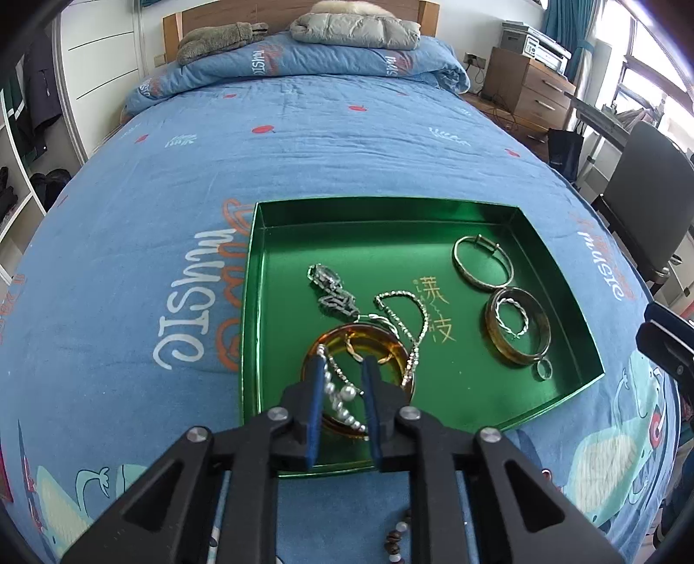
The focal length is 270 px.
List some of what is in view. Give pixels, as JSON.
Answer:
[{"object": "pearl strand", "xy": [348, 391]}, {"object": "bead string", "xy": [397, 536]}]

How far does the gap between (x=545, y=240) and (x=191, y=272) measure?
16.91 inches

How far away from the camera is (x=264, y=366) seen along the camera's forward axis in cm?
17.5

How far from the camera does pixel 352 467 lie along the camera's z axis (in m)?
0.12

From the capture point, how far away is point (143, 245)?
237 mm

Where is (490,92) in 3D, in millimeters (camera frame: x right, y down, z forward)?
(969, -1317, 1183)

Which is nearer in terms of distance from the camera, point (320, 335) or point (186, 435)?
point (186, 435)

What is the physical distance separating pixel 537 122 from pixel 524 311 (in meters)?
1.75

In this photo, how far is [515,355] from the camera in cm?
18.2

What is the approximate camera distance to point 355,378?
0.17 metres

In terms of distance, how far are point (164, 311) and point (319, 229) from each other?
164 millimetres

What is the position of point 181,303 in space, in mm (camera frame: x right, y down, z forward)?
(-139, 10, 199)

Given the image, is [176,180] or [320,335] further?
[176,180]

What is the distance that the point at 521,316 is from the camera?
211 mm

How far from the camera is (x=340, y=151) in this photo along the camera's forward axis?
14.39 inches

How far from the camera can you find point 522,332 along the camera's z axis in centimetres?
19.8

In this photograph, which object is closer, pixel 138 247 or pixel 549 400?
pixel 549 400

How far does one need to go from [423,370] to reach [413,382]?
1.6cm
